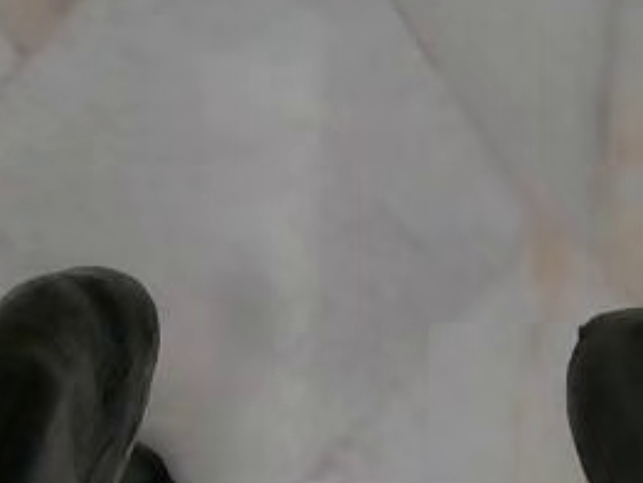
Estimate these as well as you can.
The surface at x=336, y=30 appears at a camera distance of 653 mm.
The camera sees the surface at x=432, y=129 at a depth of 656 mm.
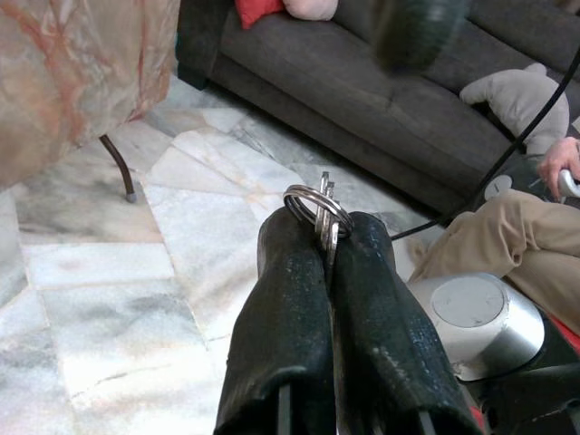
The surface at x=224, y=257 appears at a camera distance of 1043 mm.
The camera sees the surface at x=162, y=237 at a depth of 1008 mm.
